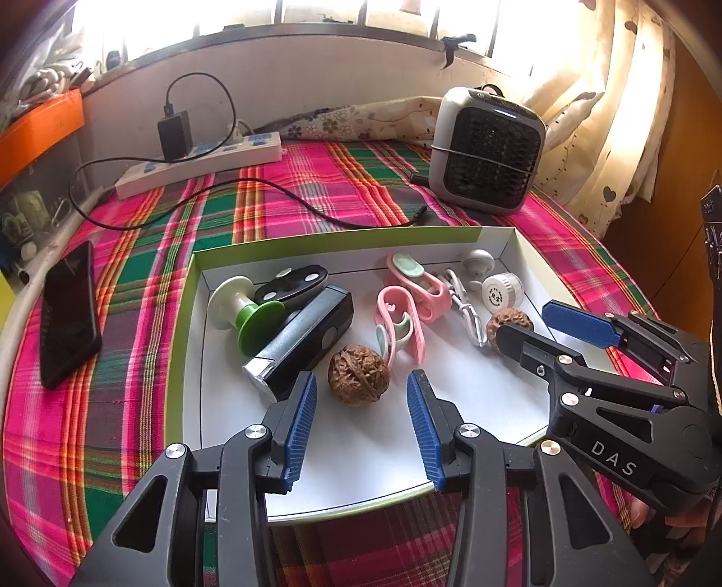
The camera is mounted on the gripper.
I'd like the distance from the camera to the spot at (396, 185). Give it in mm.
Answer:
Approx. 300 mm.
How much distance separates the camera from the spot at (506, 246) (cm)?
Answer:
Approx. 21.2 cm.
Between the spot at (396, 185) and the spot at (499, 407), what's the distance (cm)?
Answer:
Approx. 25.8 cm.
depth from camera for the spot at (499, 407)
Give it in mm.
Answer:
Approx. 138 mm.
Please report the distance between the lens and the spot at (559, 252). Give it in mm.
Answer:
Approx. 260 mm.
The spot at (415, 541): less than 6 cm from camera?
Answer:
No.
